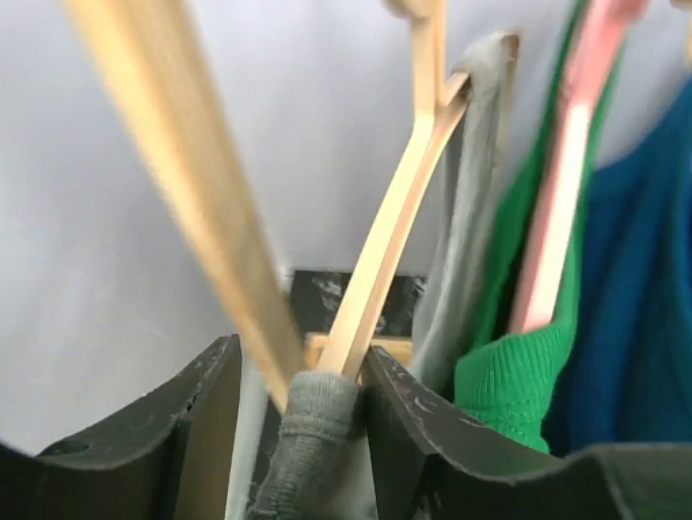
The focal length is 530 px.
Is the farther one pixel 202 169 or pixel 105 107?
pixel 105 107

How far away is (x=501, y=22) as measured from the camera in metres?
0.425

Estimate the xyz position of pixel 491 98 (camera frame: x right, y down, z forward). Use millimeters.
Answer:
(58, -64, 218)

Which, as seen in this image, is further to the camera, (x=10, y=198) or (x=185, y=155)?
(x=10, y=198)

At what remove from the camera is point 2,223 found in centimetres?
30.0

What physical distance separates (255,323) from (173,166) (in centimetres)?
12.6

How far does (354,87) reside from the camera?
48.6cm

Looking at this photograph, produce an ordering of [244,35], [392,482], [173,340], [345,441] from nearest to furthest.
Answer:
1. [392,482]
2. [345,441]
3. [244,35]
4. [173,340]

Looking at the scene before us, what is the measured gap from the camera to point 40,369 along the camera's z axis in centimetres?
33.7

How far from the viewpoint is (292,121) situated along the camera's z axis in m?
0.525

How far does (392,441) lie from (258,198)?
0.556 meters

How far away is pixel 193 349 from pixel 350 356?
0.477 meters

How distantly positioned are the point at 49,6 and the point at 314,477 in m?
0.352

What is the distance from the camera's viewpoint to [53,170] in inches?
13.52

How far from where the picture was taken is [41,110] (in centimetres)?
33.0

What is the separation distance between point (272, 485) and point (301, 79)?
42.5cm

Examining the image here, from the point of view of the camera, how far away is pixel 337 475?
125mm

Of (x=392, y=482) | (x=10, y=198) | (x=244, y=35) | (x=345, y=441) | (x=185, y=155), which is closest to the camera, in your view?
(x=392, y=482)

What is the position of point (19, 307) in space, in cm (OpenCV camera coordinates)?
(-20.5, 3.0, 31.7)

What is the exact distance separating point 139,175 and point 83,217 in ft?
0.279

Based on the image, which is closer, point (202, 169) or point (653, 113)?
point (202, 169)

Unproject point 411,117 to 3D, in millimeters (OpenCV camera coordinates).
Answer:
(61, -133, 507)

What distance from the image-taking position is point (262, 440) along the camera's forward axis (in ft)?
1.972
